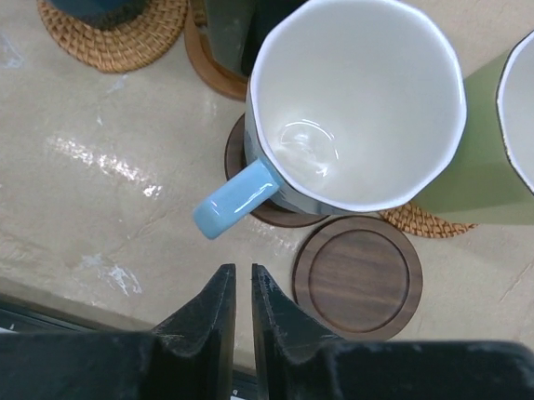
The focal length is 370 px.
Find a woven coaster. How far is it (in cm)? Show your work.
Location: (128, 46)
Edge pixels: (51, 36), (178, 36)
Size in pixels = 178 − 51 = 127 px
True size ≈ 8.3 cm
Depth = focal length × true size / size in pixels = 370 × 8.3 / 127 = 24.2 cm
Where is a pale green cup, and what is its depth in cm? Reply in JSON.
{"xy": [487, 185], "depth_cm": 15.2}
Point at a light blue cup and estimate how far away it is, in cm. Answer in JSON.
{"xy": [370, 102], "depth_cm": 16.5}
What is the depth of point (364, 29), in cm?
14.2
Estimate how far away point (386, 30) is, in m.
0.141
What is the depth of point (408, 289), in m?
0.250
